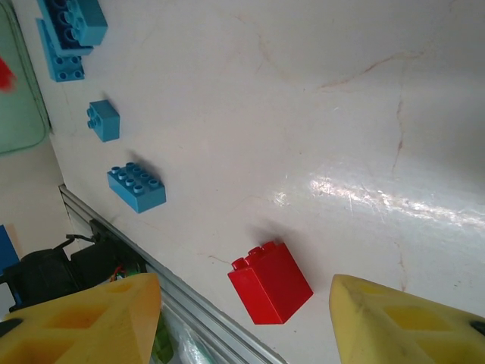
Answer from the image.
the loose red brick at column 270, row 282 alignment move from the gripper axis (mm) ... 16 to the right and 62 down
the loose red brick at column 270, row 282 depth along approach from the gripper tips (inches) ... 2.5
